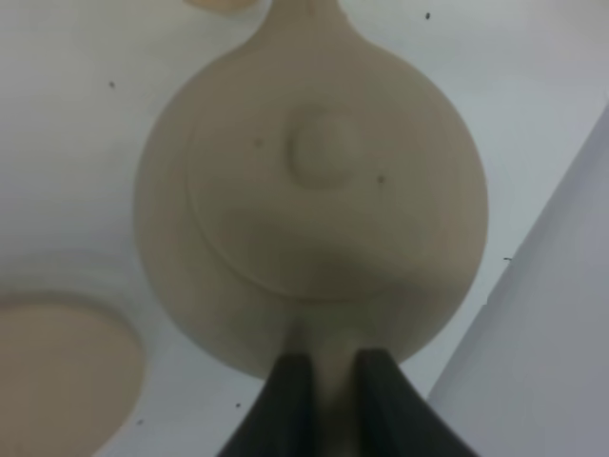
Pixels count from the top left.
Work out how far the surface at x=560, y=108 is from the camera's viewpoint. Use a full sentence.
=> From the viewpoint of this photo, the surface at x=560, y=108 is 16.2 in away.
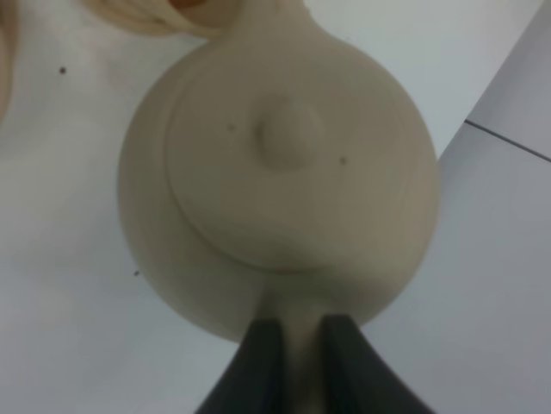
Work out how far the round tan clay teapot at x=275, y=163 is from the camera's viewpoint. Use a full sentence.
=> From the viewpoint of this photo, the round tan clay teapot at x=275, y=163 is 6.1 in away.
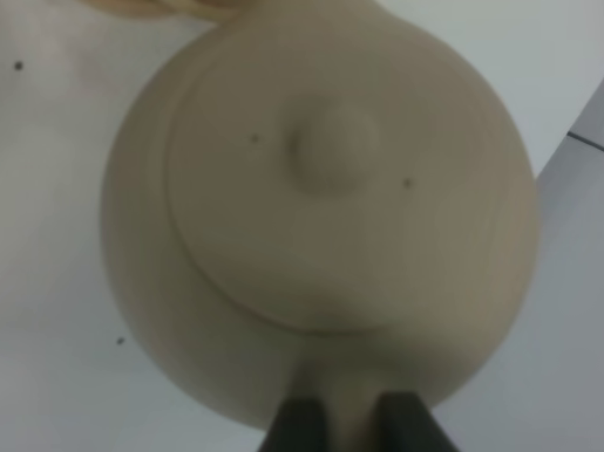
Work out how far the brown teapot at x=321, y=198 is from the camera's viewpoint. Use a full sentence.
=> From the viewpoint of this photo, the brown teapot at x=321, y=198 is 6.2 in away.
